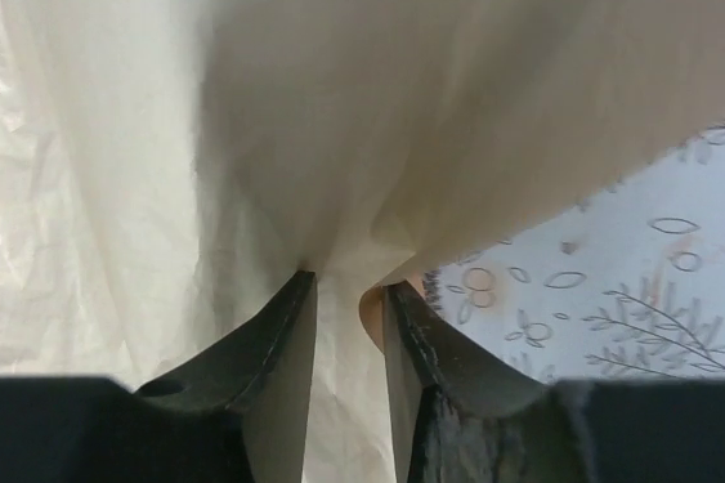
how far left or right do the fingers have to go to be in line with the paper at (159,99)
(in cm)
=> left 6.0 centimetres
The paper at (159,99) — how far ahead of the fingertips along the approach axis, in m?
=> 0.059 metres
